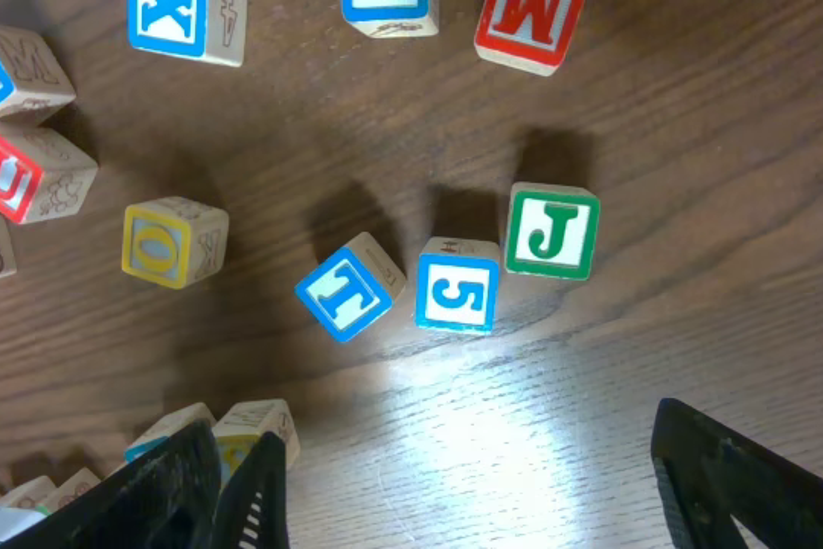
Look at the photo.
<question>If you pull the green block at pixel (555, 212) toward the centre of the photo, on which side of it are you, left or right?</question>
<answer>left</answer>
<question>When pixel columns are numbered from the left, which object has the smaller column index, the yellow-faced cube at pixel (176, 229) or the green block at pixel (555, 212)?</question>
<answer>the yellow-faced cube</answer>
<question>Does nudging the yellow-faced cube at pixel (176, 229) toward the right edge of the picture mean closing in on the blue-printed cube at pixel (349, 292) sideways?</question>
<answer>yes</answer>
